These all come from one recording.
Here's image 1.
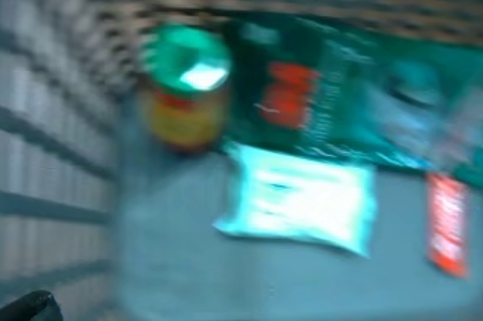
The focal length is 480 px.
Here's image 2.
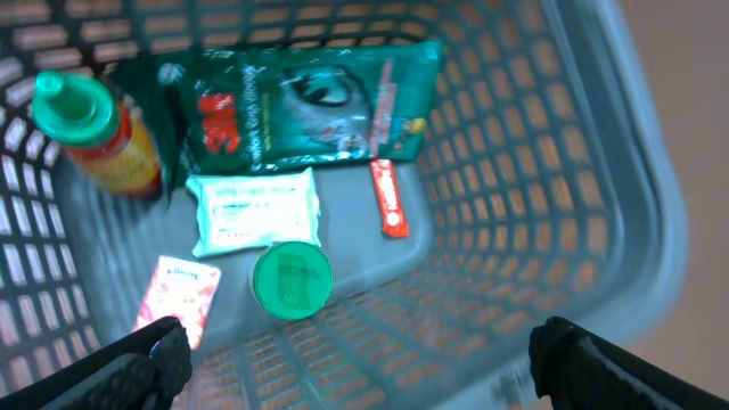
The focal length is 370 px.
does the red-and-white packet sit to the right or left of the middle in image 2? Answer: left
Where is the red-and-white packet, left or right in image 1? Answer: right
